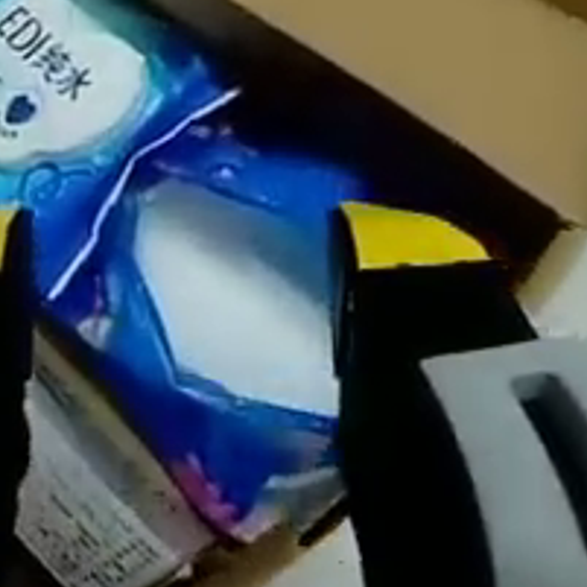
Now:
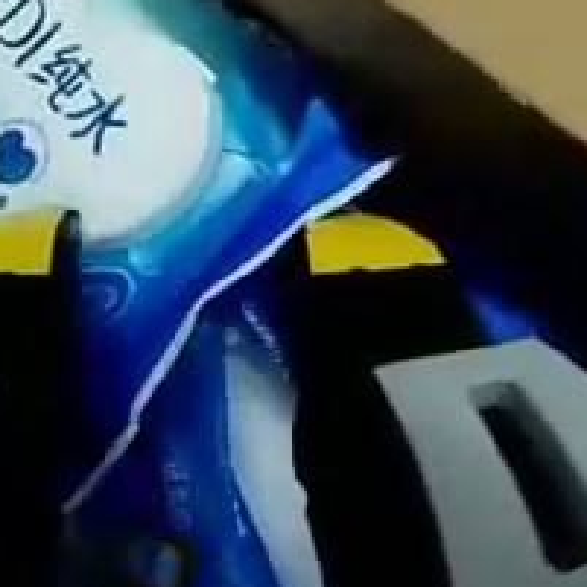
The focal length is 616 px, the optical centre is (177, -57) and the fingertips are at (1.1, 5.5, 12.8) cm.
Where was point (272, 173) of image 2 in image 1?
[172, 100]
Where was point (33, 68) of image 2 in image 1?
[34, 60]
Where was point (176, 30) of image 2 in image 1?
[126, 36]
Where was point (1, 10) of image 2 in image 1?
[11, 29]
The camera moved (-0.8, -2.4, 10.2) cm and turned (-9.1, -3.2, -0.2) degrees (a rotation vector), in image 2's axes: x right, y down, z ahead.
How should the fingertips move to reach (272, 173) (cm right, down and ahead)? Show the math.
Same point in image 1: (172, 100)
Lens distortion: noticeable, but triangulation still works here
Corrected for the turn = (172, 100) rotated by (9.1, 3.2, 0.2) degrees = (206, -1)
Parallax in y = -1 - 173 = -174 px
Pixels from centre = -1 - (-57) = 56 px
Depth = (focal length × move down - pixels from centre × move ahead) / parallax = (616 × (-2.4) - 56 × 10.2) / (-174) = (-1478.4 - 571.2) / (-174) = -2049.6 / (-174) = 11.8 cm
Right of the camera ≈ 1.9 cm
Down from the camera ≈ 4.7 cm
From the fingertips = (right, down, depth) - fingertips = (1.9, 4.7, 11.8) - (1.1, 5.5, 12.8) = (0.8, -0.8, -1.0) cm
Is that point where the fingertips would close? yes
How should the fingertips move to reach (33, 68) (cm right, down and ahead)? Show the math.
Same point in image 1: (34, 60)
Lens distortion: small
Corrected for the turn = (34, 60) rotated by (9.1, 3.2, 0.2) degrees = (72, -40)
Parallax in y = -40 - 68 = -108 px
Pixels from centre = -40 - (-57) = 17 px
Depth = (focal length × move down - pixels from centre × move ahead) / parallax = (616 × (-2.4) - 17 × 10.2) / (-108) = (-1478.4 - 173.4) / (-108) = -1651.8 / (-108) = 15.3 cm
Right of the camera ≈ -3.7 cm
Down from the camera ≈ 3.2 cm
From the fingertips = (right, down, depth) - fingertips = (-3.7, 3.2, 15.3) - (1.1, 5.5, 12.8) = (-4.8, -2.3, 2.5) cm
Is that point where the fingertips would close? no
